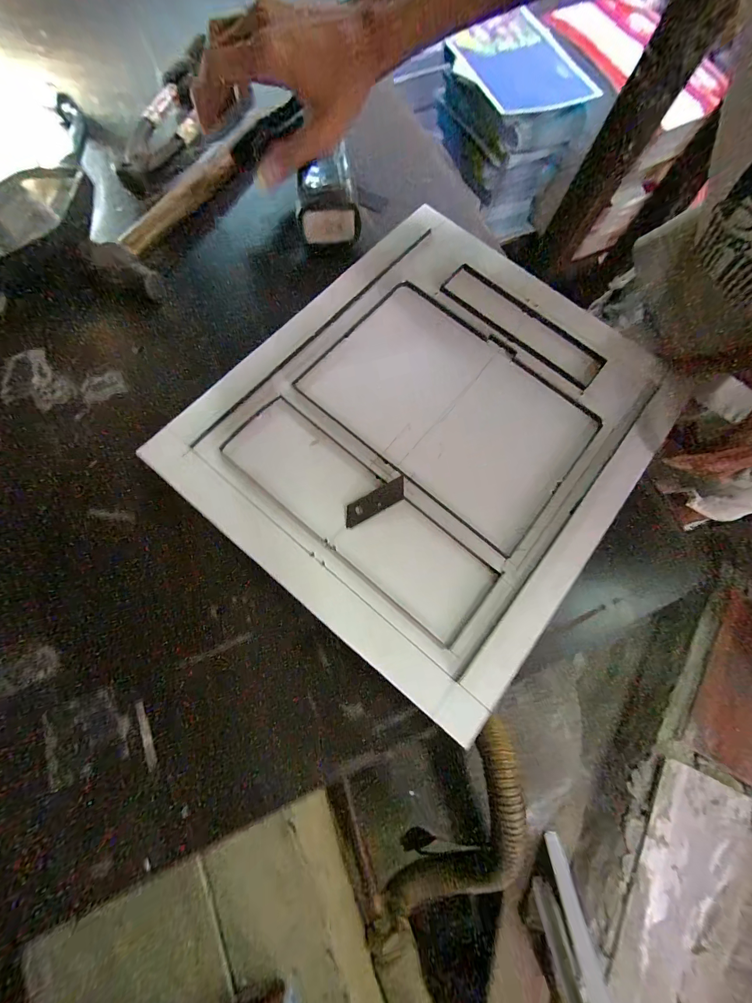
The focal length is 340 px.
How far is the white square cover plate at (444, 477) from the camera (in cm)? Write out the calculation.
Edge pixels: (178, 414), (500, 703)
Physical size ~ 36.0 cm
Size in pixels = sqrt((500 - 178)**2 + (703 - 414)**2) = 433 px
Depth = focal length * physical size / size in pixels = 340 * 36.0 / 433 = 28.3 cm
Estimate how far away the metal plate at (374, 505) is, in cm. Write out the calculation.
Edge pixels: (345, 520), (404, 484)
Physical size ~ 5.3 cm
Size in pixels = sqrt((404 - 345)**2 + (520 - 484)**2) = 69 px
Depth = focal length * physical size / size in pixels = 340 * 5.3 / 69 = 26.1 cm
